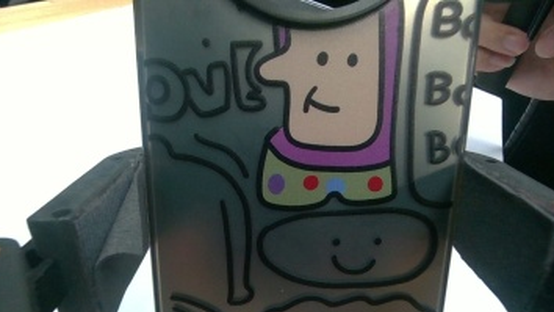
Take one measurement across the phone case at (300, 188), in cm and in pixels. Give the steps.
Real size ≈ 7.2 cm
Opposite edges: (149, 188), (453, 188)
Size in the image = 453 - 149 = 304 px
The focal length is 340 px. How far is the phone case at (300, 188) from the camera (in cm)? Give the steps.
Distance from the camera = focal length × real size / size in the image = 340 × 7.2 / 304 = 8.1 cm
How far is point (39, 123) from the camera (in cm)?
25.6
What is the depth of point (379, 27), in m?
0.072
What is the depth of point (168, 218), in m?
0.079
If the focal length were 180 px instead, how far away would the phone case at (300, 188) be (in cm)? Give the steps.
Distance from the camera = focal length × real size / size in the image = 180 × 7.2 / 304 = 4.3 cm
